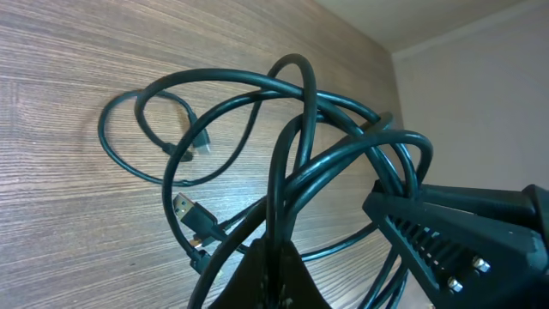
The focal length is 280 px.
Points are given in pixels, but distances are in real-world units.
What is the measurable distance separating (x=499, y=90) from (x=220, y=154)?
30.97 inches

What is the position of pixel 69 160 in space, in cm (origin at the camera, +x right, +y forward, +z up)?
(-18.7, 25.2, -0.4)

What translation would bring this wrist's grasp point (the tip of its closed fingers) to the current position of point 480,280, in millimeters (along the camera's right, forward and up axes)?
(104, 42, -29)

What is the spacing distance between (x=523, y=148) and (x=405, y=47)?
1.408ft

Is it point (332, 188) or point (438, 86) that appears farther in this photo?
point (438, 86)

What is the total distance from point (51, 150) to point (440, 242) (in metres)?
0.308

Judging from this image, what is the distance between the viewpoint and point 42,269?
0.227 m

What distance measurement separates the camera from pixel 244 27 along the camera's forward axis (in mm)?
441

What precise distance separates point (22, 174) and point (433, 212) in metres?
0.305

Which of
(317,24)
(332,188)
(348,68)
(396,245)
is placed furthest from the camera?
(348,68)

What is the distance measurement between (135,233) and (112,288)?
0.053 meters

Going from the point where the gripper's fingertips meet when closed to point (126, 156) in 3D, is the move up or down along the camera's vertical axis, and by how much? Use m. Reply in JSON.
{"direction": "up", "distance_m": 0.032}

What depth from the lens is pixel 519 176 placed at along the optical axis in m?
0.707

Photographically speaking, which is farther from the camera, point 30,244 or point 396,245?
point 30,244

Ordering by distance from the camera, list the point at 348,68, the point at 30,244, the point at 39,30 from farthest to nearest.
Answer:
the point at 348,68 > the point at 39,30 > the point at 30,244

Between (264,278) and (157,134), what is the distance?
280 mm

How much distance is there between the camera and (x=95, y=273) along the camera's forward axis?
25.1 centimetres

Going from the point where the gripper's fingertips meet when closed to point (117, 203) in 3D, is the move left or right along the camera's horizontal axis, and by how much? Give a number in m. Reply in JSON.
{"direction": "left", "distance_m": 0.155}

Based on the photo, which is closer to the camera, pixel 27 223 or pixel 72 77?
pixel 27 223

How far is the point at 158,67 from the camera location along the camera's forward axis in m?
0.327

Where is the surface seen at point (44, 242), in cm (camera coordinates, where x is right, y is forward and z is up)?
(-19.3, 23.0, -7.3)

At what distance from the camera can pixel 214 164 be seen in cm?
36.2

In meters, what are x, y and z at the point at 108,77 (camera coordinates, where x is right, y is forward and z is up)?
(-0.173, 0.286, 0.080)

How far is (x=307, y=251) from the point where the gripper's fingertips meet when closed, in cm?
39.1

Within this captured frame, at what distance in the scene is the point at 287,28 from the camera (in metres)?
0.526

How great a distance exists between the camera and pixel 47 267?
0.751 ft

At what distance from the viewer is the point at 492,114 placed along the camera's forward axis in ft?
2.441
